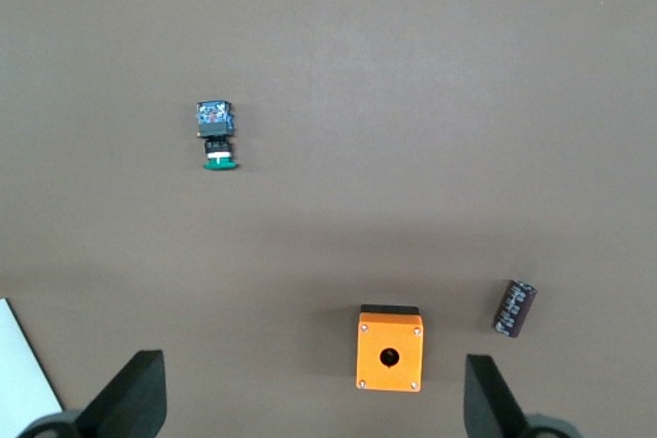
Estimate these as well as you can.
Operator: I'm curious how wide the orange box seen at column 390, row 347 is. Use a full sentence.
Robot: The true width of the orange box seen at column 390, row 347 is 7.2 cm.
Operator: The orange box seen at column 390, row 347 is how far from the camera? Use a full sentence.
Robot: The range from the camera to the orange box seen at column 390, row 347 is 56.9 cm.
